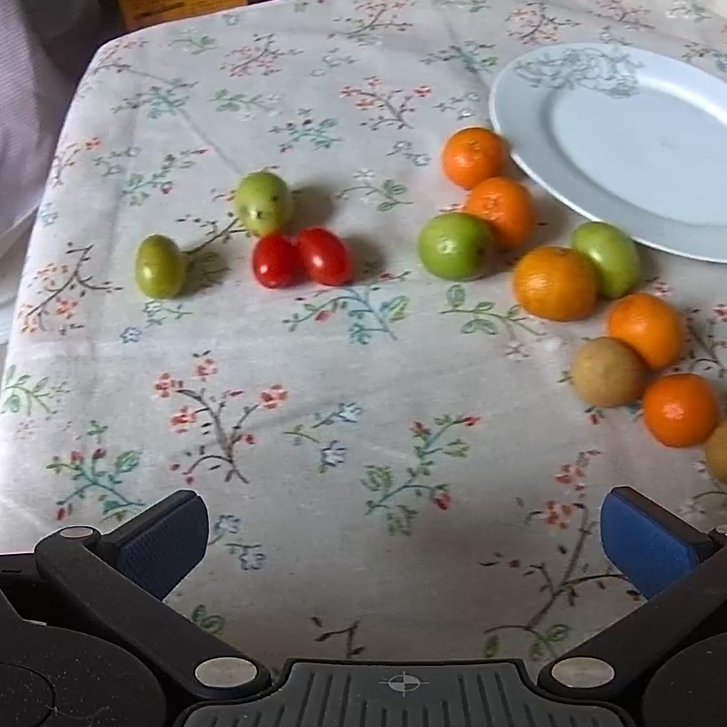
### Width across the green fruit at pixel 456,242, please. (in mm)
30 mm

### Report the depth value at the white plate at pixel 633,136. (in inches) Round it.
13 in

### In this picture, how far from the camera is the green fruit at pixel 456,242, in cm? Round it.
25 cm

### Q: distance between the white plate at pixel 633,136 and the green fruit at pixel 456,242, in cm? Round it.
16 cm

